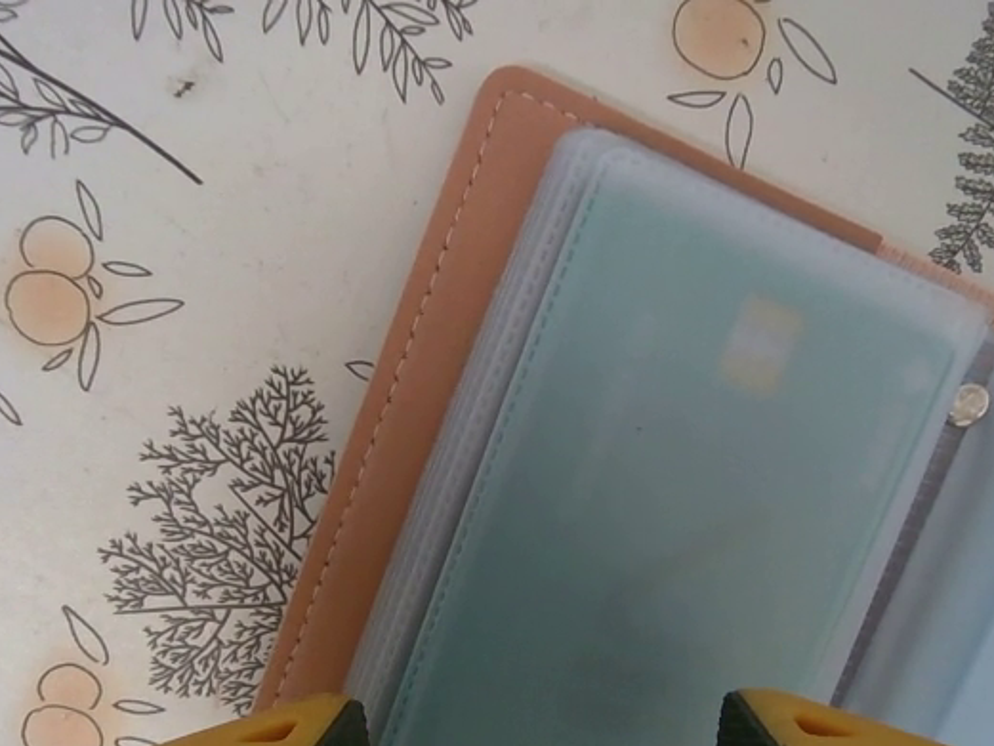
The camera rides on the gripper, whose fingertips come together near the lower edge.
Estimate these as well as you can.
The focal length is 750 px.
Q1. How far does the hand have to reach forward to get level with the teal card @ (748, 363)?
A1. 24 mm

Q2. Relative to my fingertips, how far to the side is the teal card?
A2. right: 27 mm

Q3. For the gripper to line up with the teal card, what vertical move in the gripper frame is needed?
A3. up: 40 mm

